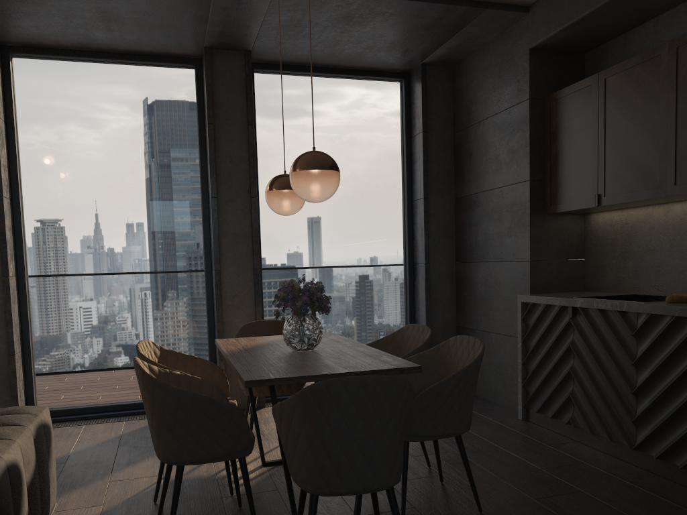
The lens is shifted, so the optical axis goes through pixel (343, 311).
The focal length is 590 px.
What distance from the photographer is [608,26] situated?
3.97 metres

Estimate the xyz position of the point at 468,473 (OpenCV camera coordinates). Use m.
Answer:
(0.61, 0.78, 2.86)

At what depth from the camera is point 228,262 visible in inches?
197

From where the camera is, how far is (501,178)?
15.7 feet

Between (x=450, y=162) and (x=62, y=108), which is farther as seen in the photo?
(x=450, y=162)

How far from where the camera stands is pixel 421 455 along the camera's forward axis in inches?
148

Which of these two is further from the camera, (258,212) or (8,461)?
(258,212)

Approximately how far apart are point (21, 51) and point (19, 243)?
149cm

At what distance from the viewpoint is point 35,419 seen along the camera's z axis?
8.71ft

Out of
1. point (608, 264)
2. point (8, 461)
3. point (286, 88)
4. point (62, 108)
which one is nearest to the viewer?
point (8, 461)

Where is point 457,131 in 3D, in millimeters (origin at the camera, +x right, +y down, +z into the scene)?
(1046, -1663, 5450)

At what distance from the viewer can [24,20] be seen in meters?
4.19

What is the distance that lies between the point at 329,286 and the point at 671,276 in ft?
9.29

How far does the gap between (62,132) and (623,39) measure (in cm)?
430

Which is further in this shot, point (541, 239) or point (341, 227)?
point (341, 227)

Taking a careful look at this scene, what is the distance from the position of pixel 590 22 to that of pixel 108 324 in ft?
14.1

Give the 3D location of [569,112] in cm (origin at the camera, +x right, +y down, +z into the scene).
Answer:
(159, -140, 416)

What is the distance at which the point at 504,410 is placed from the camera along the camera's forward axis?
4.82 metres

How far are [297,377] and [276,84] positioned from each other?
3680 mm

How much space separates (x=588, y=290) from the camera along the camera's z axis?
458 centimetres

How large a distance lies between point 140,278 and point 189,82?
1732 mm

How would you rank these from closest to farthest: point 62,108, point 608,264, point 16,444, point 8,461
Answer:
point 8,461
point 16,444
point 608,264
point 62,108

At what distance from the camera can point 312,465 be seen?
2111 millimetres
